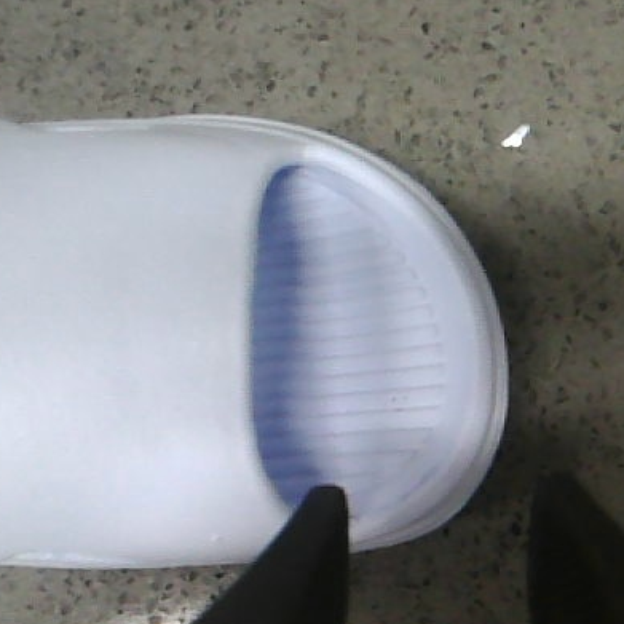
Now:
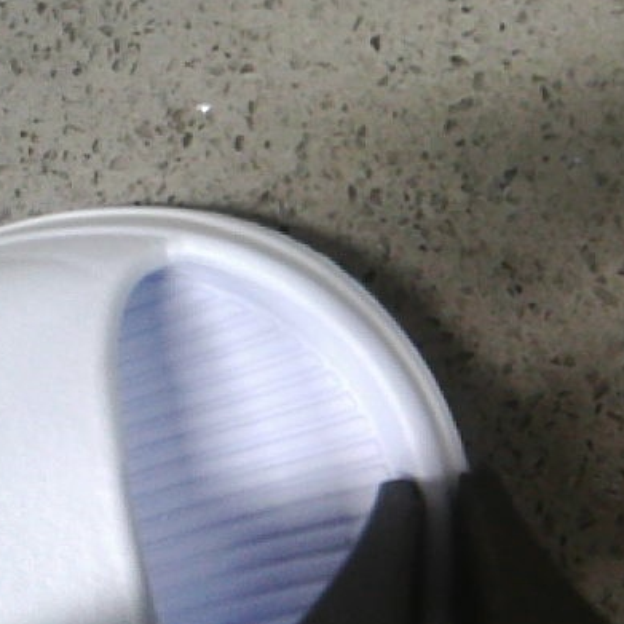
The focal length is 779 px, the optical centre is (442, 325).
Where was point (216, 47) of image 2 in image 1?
[300, 19]
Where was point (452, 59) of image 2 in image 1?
[483, 44]
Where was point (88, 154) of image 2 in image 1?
[190, 89]
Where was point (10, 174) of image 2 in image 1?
[124, 99]
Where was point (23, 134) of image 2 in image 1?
[138, 70]
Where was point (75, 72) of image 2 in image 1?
[186, 28]
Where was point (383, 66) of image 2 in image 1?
[430, 44]
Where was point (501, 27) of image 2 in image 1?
[523, 25]
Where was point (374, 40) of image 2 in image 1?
[424, 25]
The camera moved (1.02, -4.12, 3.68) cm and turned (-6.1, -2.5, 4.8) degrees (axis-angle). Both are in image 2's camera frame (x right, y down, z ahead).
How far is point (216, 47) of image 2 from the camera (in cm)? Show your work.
In image 1: (300, 19)
Lens distortion: small
With the camera's turn undone = (300, 19) rotated by (6.1, 2.5, -4.8) degrees = (299, -66)
Disparity in y = -66 − 47 = -113 px
Pixels from centre = -66 − 325 = -391 px
Depth = (focal length × move down − pixels from centre × move ahead) ÷ disparity = (779 × (-4.12) − (-391) × 3.68) ÷ (-113) = (-3209.48 − (-1438.88)) ÷ (-113) = -1770.6 ÷ (-113) = 15.7 cm
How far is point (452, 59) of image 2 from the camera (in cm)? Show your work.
In image 1: (483, 44)
Lens distortion: small
With the camera's turn undone = (483, 44) rotated by (6.1, 2.5, -4.8) degrees = (491, -59)
Disparity in y = -59 − 59 = -118 px
Pixels from centre = -59 − 325 = -384 px
Depth = (focal length × move down − pixels from centre × move ahead) ÷ disparity = (779 × (-4.12) − (-384) × 3.68) ÷ (-118) = (-3209.48 − (-1413.12)) ÷ (-118) = -1796.36 ÷ (-118) = 15.2 cm
